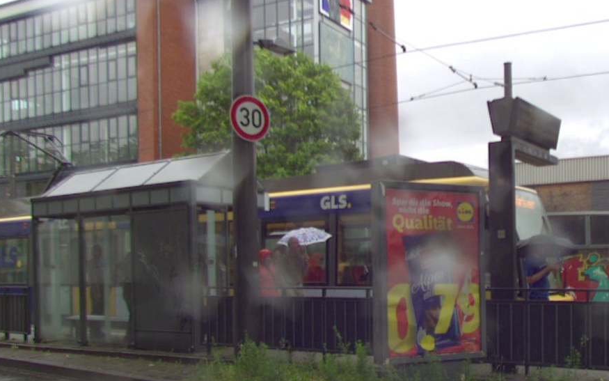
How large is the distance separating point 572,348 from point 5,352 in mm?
10333

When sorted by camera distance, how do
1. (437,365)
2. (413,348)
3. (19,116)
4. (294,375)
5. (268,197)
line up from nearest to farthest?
(437,365) → (413,348) → (294,375) → (268,197) → (19,116)

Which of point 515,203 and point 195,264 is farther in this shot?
point 195,264

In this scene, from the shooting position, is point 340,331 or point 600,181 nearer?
point 340,331

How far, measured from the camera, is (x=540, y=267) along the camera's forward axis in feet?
27.5

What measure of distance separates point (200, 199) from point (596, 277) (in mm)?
10134

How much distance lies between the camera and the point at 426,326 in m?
7.15

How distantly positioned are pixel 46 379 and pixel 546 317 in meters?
7.63

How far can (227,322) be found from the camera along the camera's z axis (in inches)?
402

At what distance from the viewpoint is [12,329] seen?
13773 millimetres

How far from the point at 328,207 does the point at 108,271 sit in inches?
151

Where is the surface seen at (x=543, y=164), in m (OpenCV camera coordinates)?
(3.25, -0.36, 9.17)

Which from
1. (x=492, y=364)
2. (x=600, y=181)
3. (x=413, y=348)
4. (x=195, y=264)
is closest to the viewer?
(x=413, y=348)

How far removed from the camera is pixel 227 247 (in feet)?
37.4

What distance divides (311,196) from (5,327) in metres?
6.38

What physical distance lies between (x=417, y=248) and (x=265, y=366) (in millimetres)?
2513

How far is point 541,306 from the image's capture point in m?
7.37

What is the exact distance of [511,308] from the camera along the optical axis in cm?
758

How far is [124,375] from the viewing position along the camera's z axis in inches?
388

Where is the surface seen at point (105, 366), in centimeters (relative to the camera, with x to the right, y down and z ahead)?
(-298, 260, 1082)

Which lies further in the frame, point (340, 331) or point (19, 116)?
point (19, 116)

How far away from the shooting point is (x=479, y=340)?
7.27 metres

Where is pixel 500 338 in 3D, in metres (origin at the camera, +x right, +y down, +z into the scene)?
(2.25, 1.64, 7.64)
